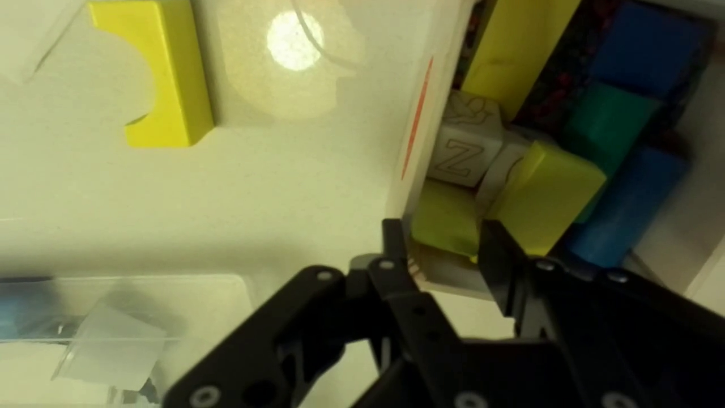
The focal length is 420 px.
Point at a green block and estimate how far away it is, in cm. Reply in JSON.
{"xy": [608, 125], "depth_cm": 17.0}
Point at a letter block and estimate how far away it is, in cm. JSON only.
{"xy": [468, 139], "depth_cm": 16.6}
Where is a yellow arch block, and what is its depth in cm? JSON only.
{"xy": [183, 85], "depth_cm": 18.2}
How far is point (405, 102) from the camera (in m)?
0.205
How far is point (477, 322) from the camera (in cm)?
26.9
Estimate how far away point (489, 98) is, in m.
0.182
